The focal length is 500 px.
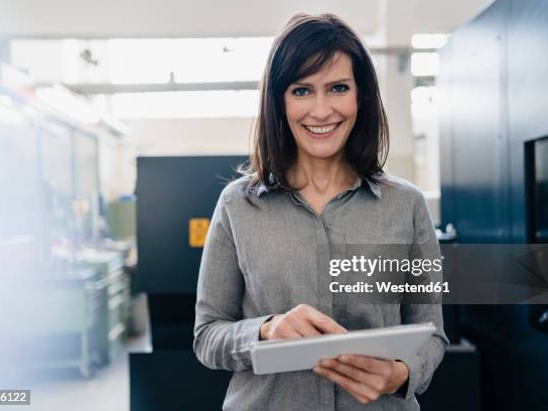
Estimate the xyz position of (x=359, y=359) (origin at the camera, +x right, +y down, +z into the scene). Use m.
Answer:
(0.15, 0.27, 0.89)

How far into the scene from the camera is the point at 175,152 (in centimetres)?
1053

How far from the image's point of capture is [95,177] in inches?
283

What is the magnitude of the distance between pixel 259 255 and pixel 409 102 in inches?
135

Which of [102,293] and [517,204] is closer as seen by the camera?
[517,204]

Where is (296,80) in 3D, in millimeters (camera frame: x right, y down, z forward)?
(47, -259, 1041)

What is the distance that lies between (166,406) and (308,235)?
4.02 feet

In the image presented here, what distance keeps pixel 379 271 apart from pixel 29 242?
397cm

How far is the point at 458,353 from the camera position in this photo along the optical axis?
1944 millimetres

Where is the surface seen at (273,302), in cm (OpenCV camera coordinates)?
(0, 20, 104)

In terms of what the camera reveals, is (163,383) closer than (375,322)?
No

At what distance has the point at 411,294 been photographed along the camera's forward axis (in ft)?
3.58

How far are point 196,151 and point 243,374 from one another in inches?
381

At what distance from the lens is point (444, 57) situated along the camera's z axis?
2.55 metres

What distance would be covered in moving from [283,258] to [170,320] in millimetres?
1191

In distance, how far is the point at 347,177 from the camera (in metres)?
1.16

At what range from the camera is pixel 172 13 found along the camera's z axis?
145 inches

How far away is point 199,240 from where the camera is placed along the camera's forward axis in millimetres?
1985

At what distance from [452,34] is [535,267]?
1.27 m

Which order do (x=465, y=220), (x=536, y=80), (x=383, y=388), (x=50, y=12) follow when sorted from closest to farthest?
(x=383, y=388)
(x=536, y=80)
(x=465, y=220)
(x=50, y=12)

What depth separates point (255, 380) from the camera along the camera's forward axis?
41.5 inches

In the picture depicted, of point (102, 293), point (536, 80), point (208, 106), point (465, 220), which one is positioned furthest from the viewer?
point (208, 106)

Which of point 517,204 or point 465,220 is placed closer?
point 517,204
